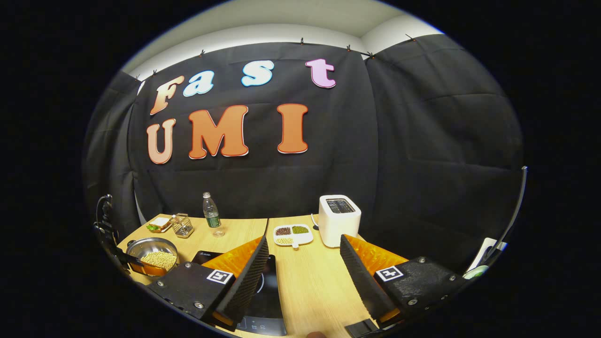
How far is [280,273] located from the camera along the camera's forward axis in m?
0.354

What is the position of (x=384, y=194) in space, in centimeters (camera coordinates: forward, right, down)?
(85.1, 53.6, 15.9)

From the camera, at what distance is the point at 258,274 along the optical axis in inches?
3.81

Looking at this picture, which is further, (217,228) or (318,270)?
(217,228)

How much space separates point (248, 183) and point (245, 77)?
71.3 cm

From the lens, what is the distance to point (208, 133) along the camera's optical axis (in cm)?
69.3

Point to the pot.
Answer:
(152, 256)

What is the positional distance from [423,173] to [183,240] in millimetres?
1227

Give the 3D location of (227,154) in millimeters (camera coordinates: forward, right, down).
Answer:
(742, -392, -112)

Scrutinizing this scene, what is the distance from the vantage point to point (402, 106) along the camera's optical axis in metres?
0.655

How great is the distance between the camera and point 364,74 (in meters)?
0.795

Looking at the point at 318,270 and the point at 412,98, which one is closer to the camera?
the point at 318,270

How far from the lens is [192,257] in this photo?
1.198 ft

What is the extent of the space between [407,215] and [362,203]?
0.336 m

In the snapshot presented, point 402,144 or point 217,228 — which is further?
point 402,144

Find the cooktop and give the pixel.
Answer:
(267, 295)

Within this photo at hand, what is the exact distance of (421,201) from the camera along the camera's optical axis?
0.599m

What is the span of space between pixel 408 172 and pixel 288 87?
34.38 inches

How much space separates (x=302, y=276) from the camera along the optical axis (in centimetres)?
34.2
